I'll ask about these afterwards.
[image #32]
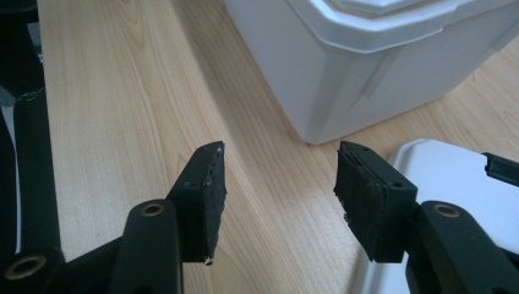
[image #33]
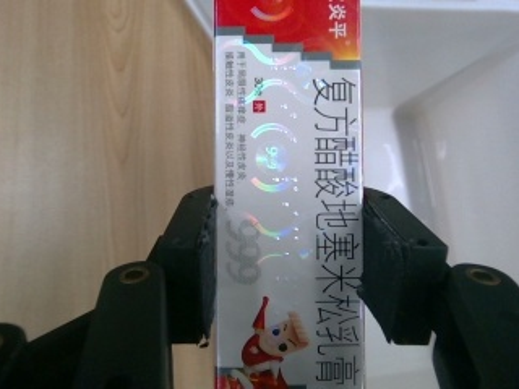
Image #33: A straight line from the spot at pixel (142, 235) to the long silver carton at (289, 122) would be 205 millimeters long.
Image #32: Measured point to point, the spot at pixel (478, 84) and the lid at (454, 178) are 131 millimeters apart.
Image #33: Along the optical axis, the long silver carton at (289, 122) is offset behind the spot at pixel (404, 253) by 22 millimeters.
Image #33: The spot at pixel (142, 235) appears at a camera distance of 267 millimeters.
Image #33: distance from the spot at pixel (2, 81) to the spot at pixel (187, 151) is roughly 155 millimeters
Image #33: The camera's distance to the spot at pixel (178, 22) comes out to 304 millimeters.
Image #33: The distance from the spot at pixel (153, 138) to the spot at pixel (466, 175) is 248 millimeters.
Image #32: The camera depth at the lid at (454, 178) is 182 millimeters.
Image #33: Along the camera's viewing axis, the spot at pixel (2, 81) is 273 millimeters out.
